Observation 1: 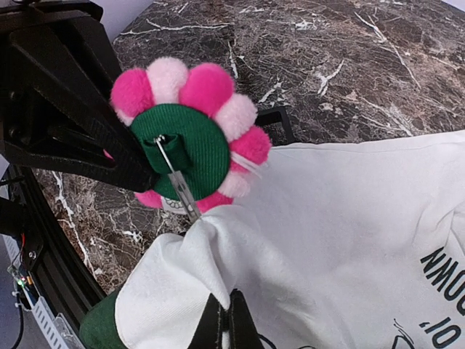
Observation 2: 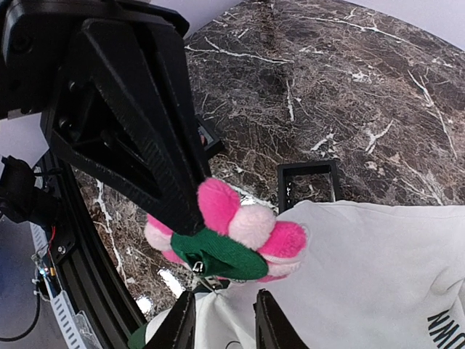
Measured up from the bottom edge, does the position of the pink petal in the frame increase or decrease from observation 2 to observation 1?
Increase
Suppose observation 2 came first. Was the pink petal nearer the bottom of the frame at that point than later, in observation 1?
Yes
